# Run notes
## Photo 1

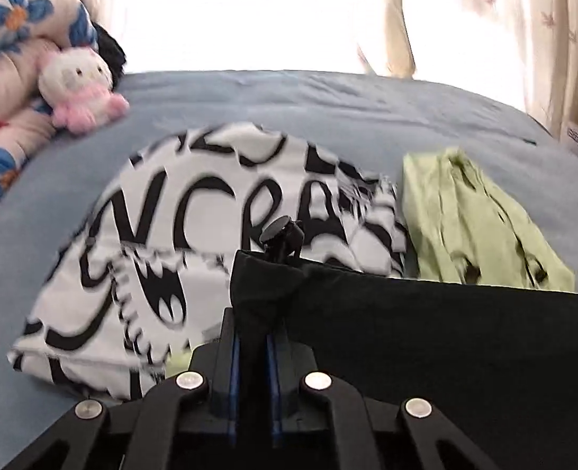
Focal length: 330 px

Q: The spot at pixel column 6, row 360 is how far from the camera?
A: 17.4 cm.
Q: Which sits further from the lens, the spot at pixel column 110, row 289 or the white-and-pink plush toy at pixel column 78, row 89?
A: The white-and-pink plush toy at pixel column 78, row 89.
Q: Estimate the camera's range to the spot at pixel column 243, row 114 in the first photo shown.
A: 51.4 cm.
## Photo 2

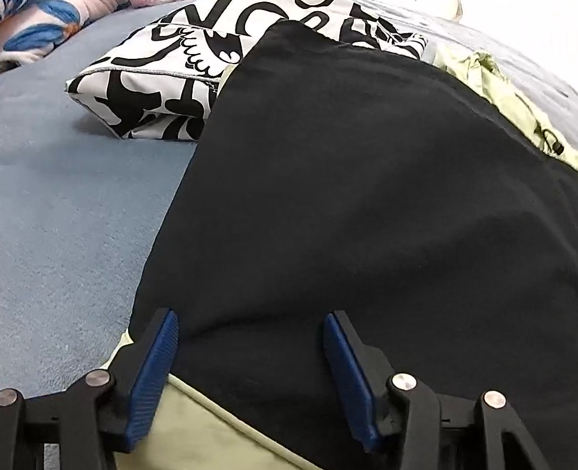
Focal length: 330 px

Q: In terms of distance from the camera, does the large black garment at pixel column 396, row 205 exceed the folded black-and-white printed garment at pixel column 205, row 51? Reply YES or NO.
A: NO.
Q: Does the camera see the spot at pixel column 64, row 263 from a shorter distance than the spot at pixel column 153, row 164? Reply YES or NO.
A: YES.
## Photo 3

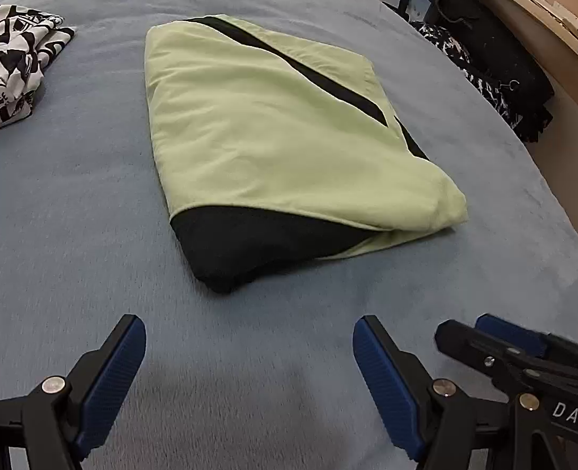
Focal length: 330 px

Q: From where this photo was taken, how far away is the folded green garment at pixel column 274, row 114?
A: 27.6 cm.
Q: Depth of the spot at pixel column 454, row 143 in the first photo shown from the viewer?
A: 43.2 cm.
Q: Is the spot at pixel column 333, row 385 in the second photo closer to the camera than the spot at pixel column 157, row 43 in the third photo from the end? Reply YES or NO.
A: YES.
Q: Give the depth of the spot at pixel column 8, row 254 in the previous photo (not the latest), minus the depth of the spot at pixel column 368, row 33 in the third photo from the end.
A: -74.4 cm.
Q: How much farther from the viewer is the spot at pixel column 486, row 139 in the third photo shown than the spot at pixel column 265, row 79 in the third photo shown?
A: 18.0 cm.
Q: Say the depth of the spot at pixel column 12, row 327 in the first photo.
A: 20.0 cm.
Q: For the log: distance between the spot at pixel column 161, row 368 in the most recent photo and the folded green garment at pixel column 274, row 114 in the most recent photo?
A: 22.5 cm.
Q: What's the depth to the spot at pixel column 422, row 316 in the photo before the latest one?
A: 11.8 cm.
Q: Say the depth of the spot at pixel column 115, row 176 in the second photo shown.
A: 18.2 cm.
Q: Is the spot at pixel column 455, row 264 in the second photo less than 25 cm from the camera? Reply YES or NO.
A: YES.
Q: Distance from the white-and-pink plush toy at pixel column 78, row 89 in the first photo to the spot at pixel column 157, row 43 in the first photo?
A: 51.5 cm.
